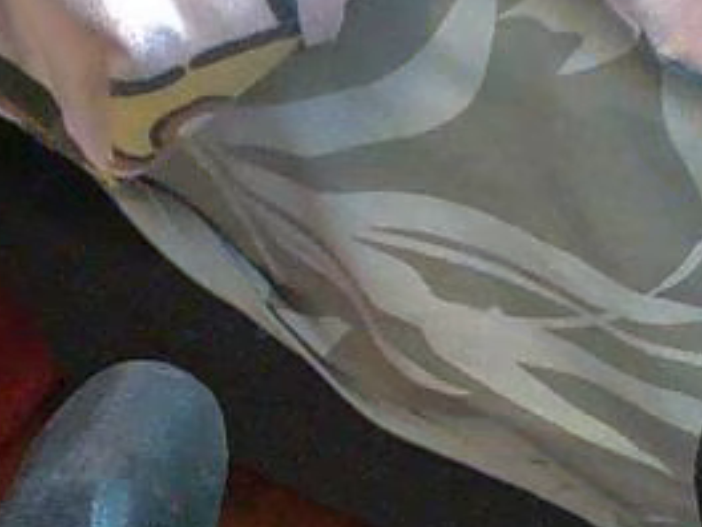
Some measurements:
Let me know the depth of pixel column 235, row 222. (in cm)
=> about 38.2cm
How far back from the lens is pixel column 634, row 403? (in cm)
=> about 31.7cm
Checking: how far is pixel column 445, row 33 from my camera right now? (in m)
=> about 0.268m
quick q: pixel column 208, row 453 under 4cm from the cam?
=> no
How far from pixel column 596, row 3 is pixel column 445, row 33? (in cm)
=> about 4.0cm
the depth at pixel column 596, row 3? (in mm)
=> about 243mm
